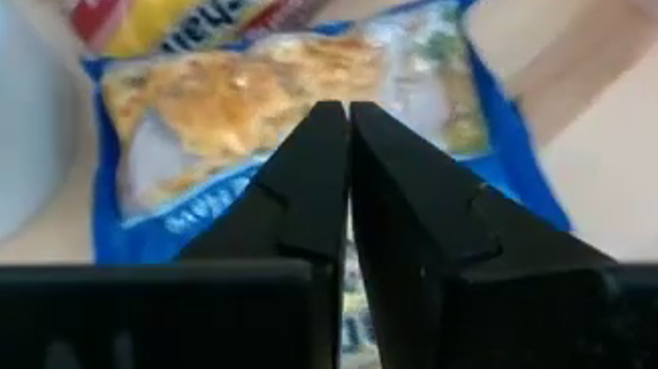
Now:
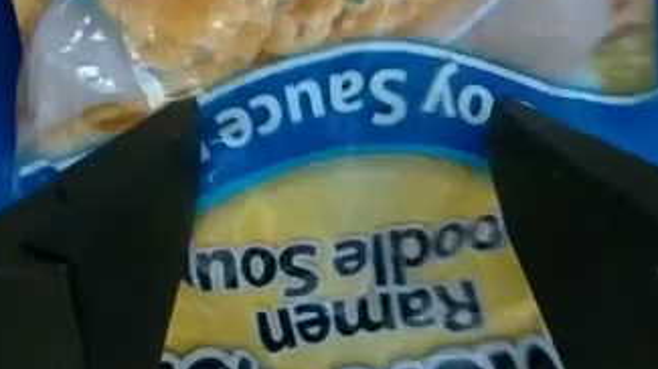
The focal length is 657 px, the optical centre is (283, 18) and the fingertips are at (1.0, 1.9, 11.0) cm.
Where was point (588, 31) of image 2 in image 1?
[435, 119]
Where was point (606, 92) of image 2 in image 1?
[453, 152]
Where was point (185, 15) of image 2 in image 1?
[215, 129]
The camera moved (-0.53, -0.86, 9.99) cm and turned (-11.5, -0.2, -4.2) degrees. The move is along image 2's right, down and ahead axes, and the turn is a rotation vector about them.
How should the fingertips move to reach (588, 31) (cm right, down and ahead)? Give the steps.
Same point in image 1: (435, 119)
Lens distortion: small
Corrected for the turn = (435, 119) rotated by (11.5, 0.2, 4.2) degrees = (433, -3)
Parallax in x = 433 - 588 = -155 px
Pixels from centre = 433 - 283 = 150 px
Depth = (focal length * move right - pixels from centre * move ahead) / parallax = (657 * (-0.53) - 150 * 9.99) / (-155) = (-348.21 - 1498.5) / (-155) = -1846.71 / (-155) = 11.9 cm
Right of the camera = (x - centre x) * depth / focal length = (588 - 283) * 11.9 / 657 = 5.5 cm
Down from the camera = (y - centre y) * depth / focal length = (31 - 18) * 11.9 / 657 = 0.2 cm
From the fingertips = (right, down, depth) - fingertips = (5.5, 0.2, 11.9) - (1.0, 1.9, 11.0) = (4.5, -1.7, 0.9) cm
If I closed now, would that point be between the fingertips? maybe
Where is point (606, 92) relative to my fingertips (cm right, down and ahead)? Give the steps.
Same point in image 1: (453, 152)
Lens distortion: small
Corrected for the turn = (453, 152) rotated by (11.5, 0.2, 4.2) degrees = (446, 30)
Parallax in x = 446 - 606 = -160 px
Pixels from centre = 446 - 283 = 163 px
Depth = (focal length * move right - pixels from centre * move ahead) / parallax = (657 * (-0.53) - 163 * 9.99) / (-160) = (-348.21 - 1628.37) / (-160) = -1976.58 / (-160) = 12.4 cm
Right of the camera = (x - centre x) * depth / focal length = (606 - 283) * 12.4 / 657 = 6.1 cm
Down from the camera = (y - centre y) * depth / focal length = (92 - 18) * 12.4 / 657 = 1.4 cm
From the fingertips = (right, down, depth) - fingertips = (6.1, 1.4, 12.4) - (1.0, 1.9, 11.0) = (5.1, -0.5, 1.4) cm
If I closed now, would that point be between the fingertips? no
